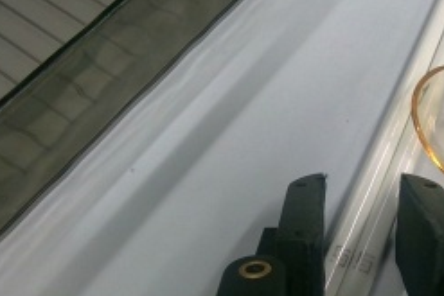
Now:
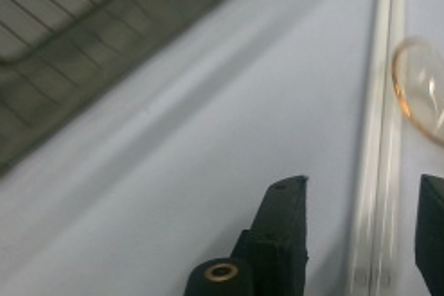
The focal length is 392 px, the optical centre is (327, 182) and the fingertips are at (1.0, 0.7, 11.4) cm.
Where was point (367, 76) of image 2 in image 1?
[389, 104]
